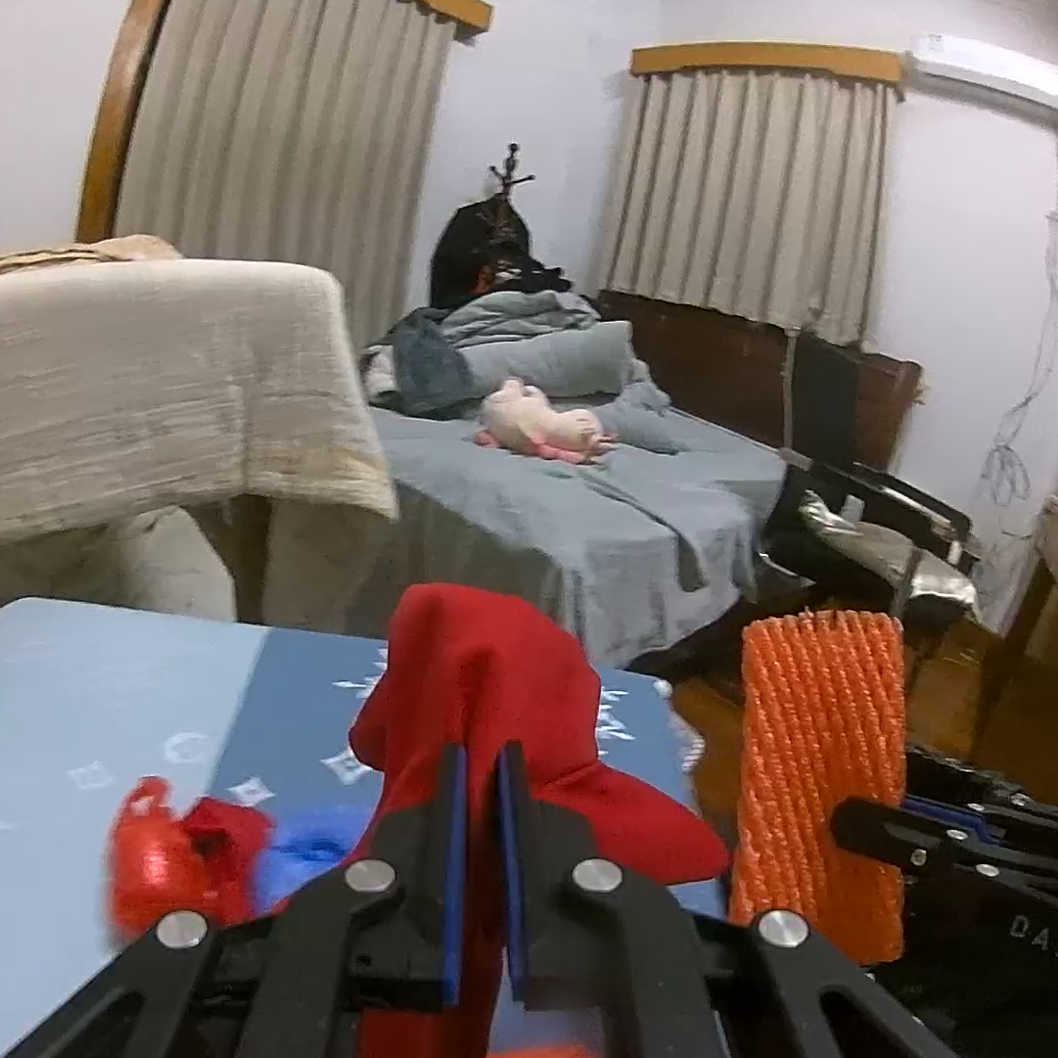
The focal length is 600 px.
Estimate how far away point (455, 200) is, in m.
2.60
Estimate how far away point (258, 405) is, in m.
0.62
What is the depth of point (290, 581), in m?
0.74
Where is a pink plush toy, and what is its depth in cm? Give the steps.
Location: (522, 422)
Edges: (481, 407), (612, 440)
Span in pixels = √((612 - 481)² + (440 - 407)²) = 135 px
Real span ≈ 30.4 cm
Distance from the camera = focal length × real span / span in pixels = 600 × 30.4 / 135 = 135.1 cm
